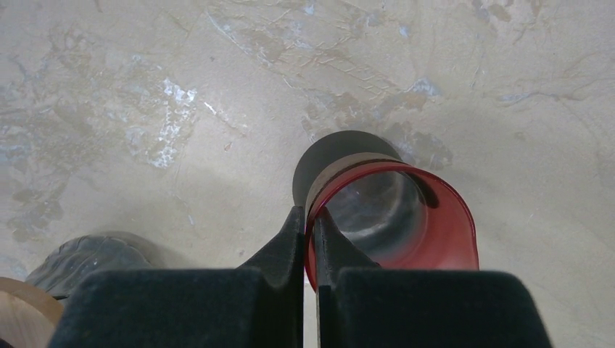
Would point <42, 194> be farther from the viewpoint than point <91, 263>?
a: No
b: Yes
b
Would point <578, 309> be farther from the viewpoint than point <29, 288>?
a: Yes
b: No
a
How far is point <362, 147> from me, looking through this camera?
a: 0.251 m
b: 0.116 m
a
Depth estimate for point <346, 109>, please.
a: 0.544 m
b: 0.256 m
b
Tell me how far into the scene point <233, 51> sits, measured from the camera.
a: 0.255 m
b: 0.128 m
a
